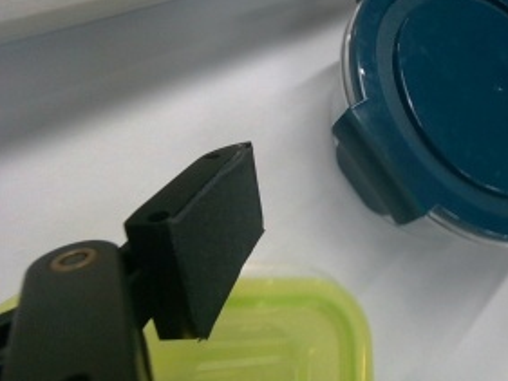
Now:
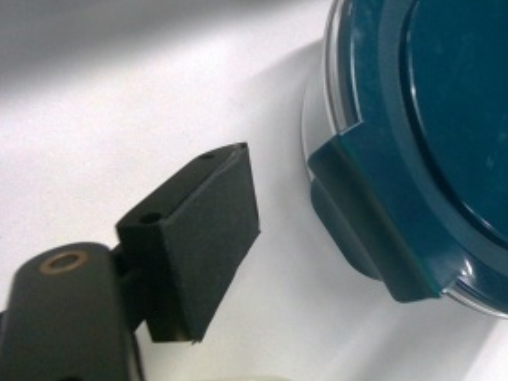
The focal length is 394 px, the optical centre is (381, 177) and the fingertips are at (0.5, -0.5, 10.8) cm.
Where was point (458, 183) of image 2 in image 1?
[440, 142]
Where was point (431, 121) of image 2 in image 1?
[417, 100]
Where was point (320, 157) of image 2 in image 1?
[340, 122]
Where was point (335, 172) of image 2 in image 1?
[350, 130]
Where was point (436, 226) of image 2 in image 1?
[423, 170]
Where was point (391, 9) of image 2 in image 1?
[386, 27]
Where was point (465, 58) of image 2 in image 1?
[446, 54]
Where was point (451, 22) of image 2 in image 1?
[434, 30]
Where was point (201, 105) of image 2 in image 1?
[259, 109]
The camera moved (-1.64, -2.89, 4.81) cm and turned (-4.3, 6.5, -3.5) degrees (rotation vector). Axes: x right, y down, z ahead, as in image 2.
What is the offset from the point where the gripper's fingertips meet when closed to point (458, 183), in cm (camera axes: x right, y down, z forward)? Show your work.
In image 1: (440, 142)
Lens distortion: small
With the camera's turn undone = (440, 142) rotated by (4.3, -6.5, 3.5) degrees = (398, 115)
Parallax in y = 115 - 183 = -68 px
Pixels from centre = 115 - 177 = -62 px
Depth = (focal length * move down - pixels from centre * move ahead) / parallax = (394 * (-2.89) - (-62) * 4.81) / (-68) = (-1138.66 - (-298.22)) / (-68) = -840.44 / (-68) = 12.4 cm
Right of the camera = (x - centre x) * depth / focal length = (458 - 381) * 12.4 / 394 = 2.4 cm
Down from the camera = (y - centre y) * depth / focal length = (183 - 177) * 12.4 / 394 = 0.2 cm
Offset = (right, down, depth) - fingertips = (2.4, 0.2, 12.4) - (0.5, -0.5, 10.8) = (1.9, 0.7, 1.6) cm
Is that point where the fingertips would close? maybe
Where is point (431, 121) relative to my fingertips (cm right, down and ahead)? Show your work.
In image 1: (417, 100)
Lens distortion: small
With the camera's turn undone = (417, 100) rotated by (4.3, -6.5, 3.5) degrees = (378, 70)
Parallax in x = 378 - 431 = -53 px
Pixels from centre = 378 - 381 = -3 px
Depth = (focal length * move right - pixels from centre * move ahead) / parallax = (394 * (-1.64) - (-3) * 4.81) / (-53) = (-646.16 - (-14.43)) / (-53) = -631.73 / (-53) = 11.9 cm
Right of the camera = (x - centre x) * depth / focal length = (431 - 381) * 11.9 / 394 = 1.5 cm
Down from the camera = (y - centre y) * depth / focal length = (121 - 177) * 11.9 / 394 = -1.7 cm
Offset = (right, down, depth) - fingertips = (1.5, -1.7, 11.9) - (0.5, -0.5, 10.8) = (1.0, -1.2, 1.1) cm
Is that point where the fingertips would close? maybe
